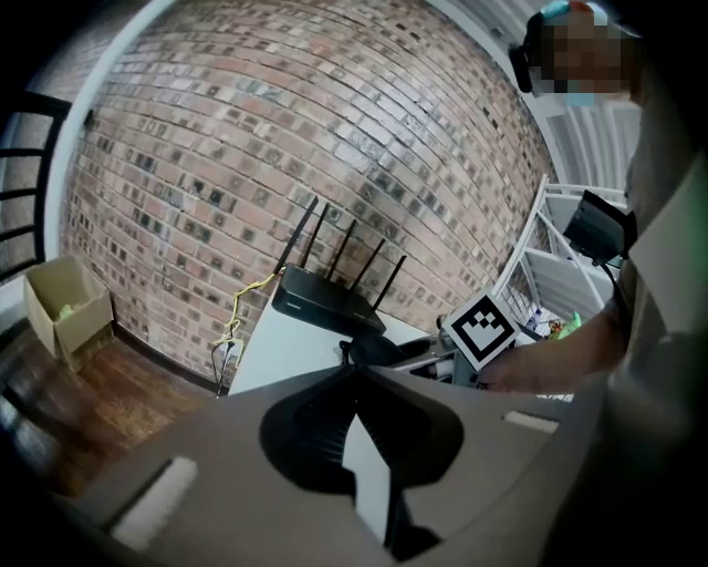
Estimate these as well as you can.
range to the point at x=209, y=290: 46 centimeters
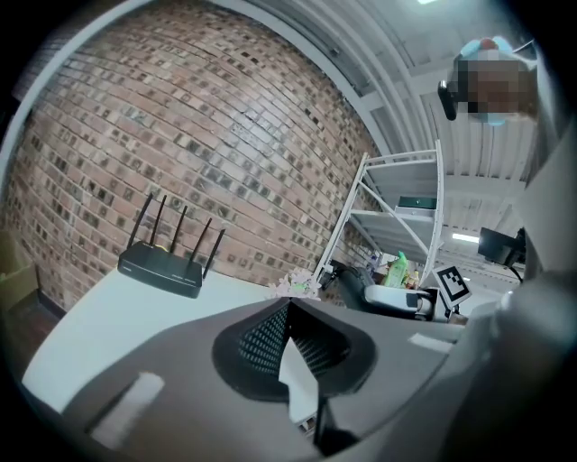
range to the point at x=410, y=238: 75 centimeters
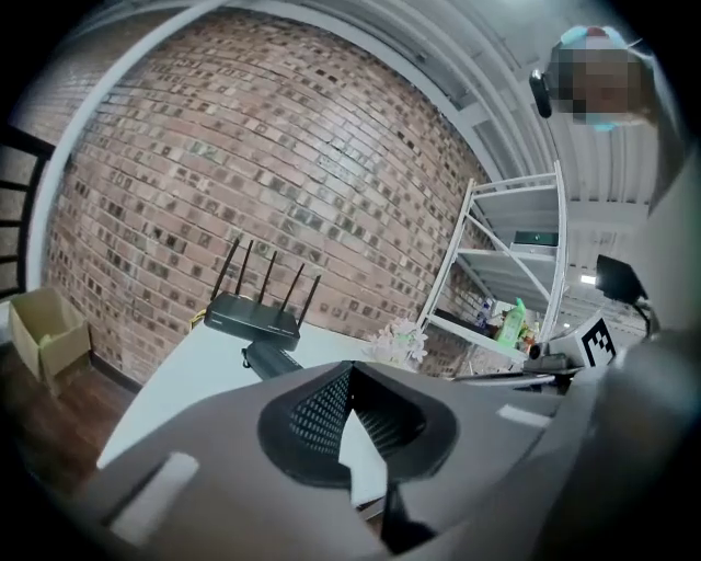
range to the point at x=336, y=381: 8 centimeters
